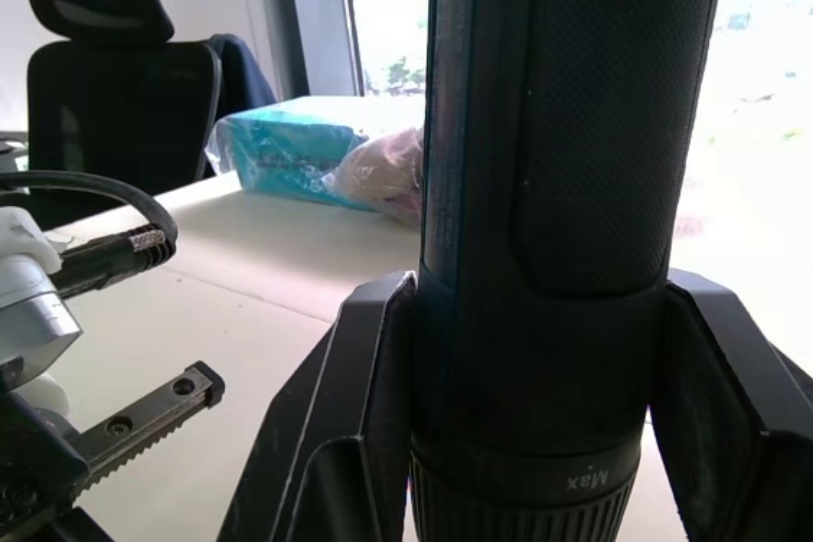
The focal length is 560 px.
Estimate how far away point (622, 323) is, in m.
0.07
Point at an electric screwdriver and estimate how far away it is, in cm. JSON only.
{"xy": [571, 28], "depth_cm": 6.0}
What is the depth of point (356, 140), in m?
0.52
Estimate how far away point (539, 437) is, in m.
0.08
